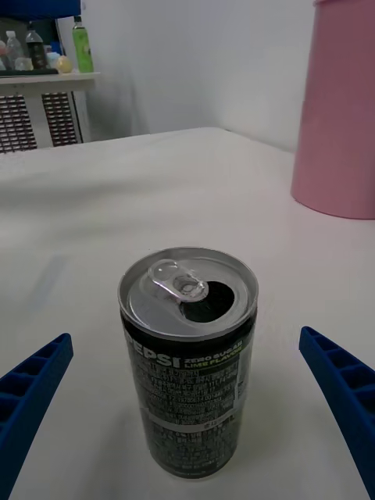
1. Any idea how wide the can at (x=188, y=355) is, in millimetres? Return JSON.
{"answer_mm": 46}
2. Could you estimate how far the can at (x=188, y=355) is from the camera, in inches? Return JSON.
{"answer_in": 3.8}
